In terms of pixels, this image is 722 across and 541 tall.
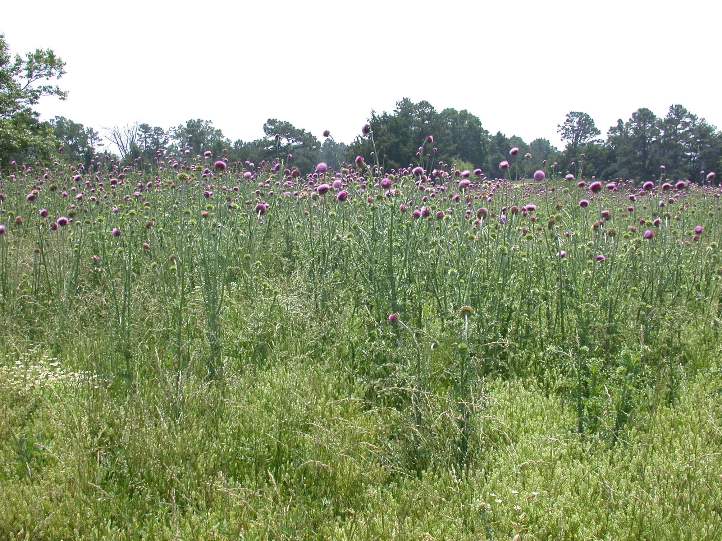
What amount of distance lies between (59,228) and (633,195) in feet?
21.9

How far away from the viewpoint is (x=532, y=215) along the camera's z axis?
4594 millimetres

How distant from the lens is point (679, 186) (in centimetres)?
505

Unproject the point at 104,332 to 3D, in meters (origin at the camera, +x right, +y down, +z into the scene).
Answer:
(-1.98, 0.47, 3.70)

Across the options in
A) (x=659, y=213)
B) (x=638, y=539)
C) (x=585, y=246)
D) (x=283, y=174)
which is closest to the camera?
(x=638, y=539)

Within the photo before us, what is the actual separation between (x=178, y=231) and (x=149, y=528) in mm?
4376

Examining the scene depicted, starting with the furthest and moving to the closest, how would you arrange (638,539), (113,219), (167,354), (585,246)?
(113,219)
(585,246)
(167,354)
(638,539)

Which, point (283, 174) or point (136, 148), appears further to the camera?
point (136, 148)

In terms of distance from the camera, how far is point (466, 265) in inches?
159

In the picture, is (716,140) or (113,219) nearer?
(113,219)

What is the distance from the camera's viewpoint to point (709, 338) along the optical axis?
3824mm

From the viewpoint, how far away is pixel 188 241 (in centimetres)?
460

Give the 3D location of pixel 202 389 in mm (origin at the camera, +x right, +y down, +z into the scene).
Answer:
(-918, 694, 2796)

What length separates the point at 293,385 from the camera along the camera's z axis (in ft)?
9.75

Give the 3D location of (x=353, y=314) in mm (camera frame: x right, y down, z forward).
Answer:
(-59, 368, 4024)

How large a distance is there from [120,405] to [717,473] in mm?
3020

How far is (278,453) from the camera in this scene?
2515 millimetres

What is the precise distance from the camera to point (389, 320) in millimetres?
3270

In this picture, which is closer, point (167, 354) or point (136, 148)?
point (167, 354)

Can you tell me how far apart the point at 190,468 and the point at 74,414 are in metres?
0.75

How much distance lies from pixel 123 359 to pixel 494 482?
264 cm

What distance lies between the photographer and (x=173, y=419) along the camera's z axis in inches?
103

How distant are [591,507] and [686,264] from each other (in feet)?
12.6
